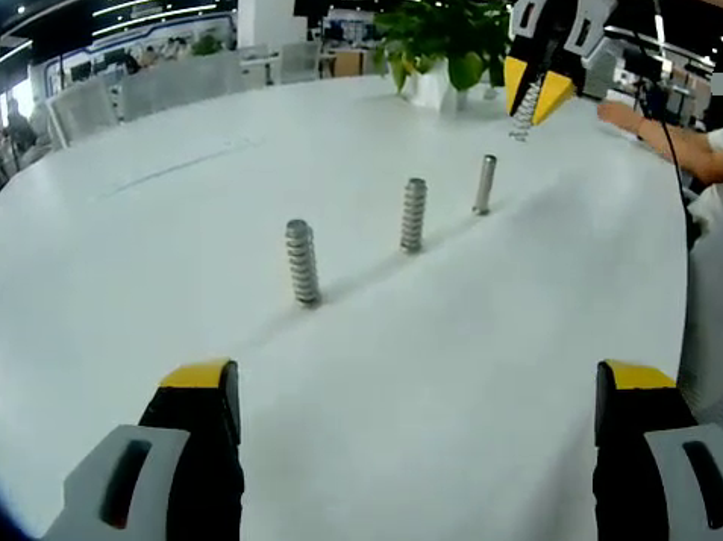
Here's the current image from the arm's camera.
Operator: Length of the straight line joining the spring at (525, 118) and pixel (588, 359) (centimeters)?
Robot: 18.8 cm.
Operator: For pixel (264, 131) and the spring at (525, 118), how much farther from the camera is the first (centimeters)?
Robot: 30.6 cm.
Operator: depth of pixel (607, 206)
Give it in centimeters.
Robot: 30.8 cm.
Operator: Relative to the camera, is pixel (613, 114) farther off than pixel (503, 332)?
Robot: Yes.
Operator: I'm checking: pixel (370, 308) further than 9.7 cm from the camera?
Robot: Yes.
Operator: How far does pixel (588, 359) lie from the point of view of this shot (centimeters)?
Robot: 15.8 cm.
